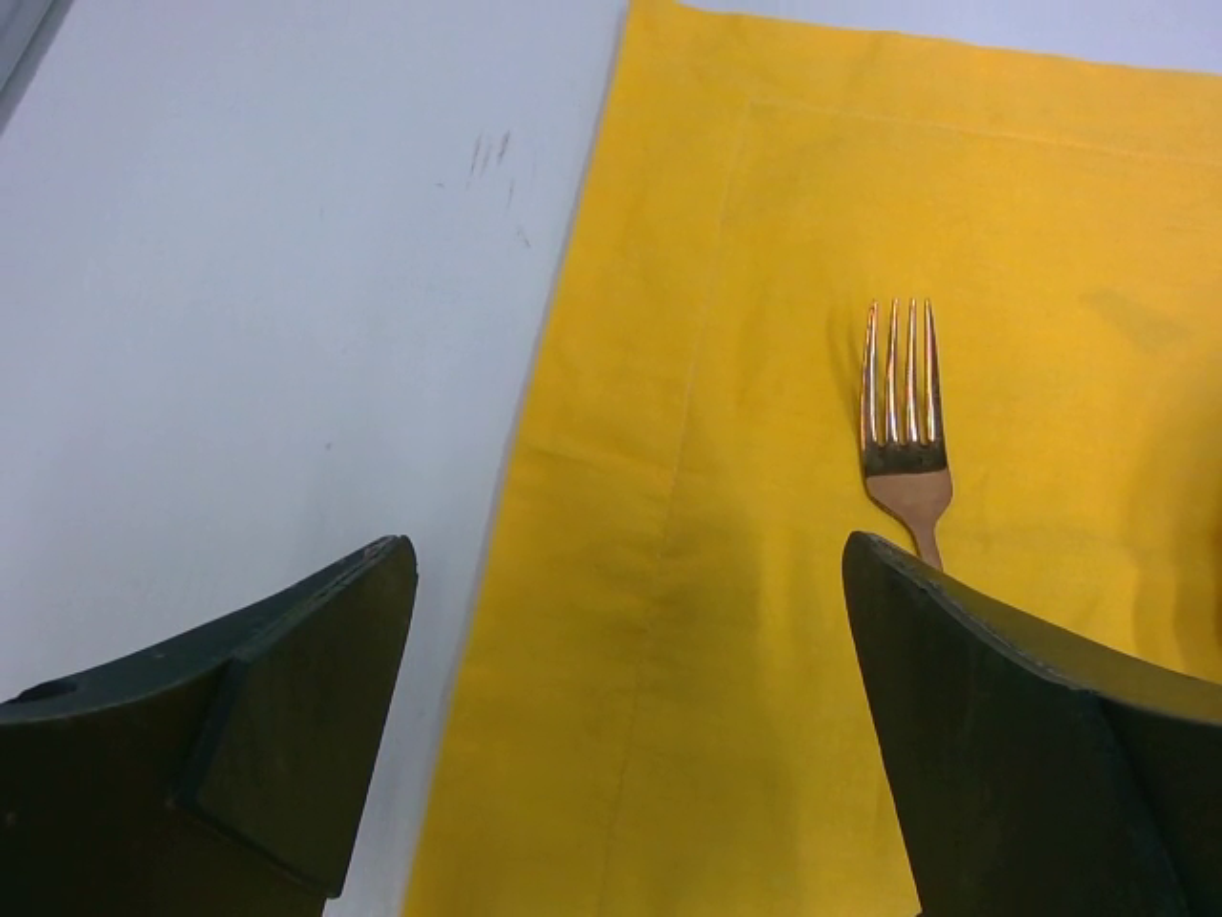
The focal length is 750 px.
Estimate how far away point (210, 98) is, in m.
0.26
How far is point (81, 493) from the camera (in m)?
0.20
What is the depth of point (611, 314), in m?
0.22
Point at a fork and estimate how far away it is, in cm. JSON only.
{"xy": [905, 469], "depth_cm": 19.9}
